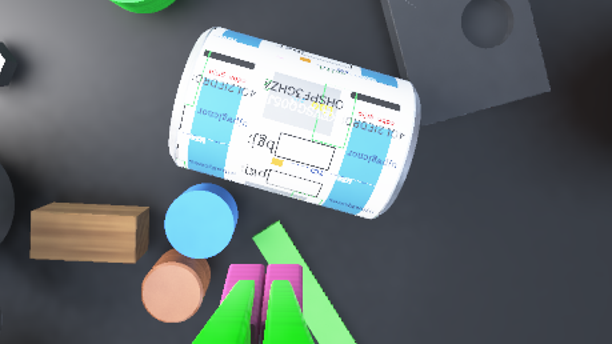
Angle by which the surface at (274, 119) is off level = 0°
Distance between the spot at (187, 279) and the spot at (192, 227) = 1.1 in
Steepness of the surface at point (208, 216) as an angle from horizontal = 0°
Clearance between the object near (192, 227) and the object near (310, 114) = 0.5 in
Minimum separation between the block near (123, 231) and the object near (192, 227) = 0.6 in
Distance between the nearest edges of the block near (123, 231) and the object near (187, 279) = 0.3 in
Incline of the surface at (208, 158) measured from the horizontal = 45°
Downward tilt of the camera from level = 82°
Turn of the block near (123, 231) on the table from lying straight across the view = 3°
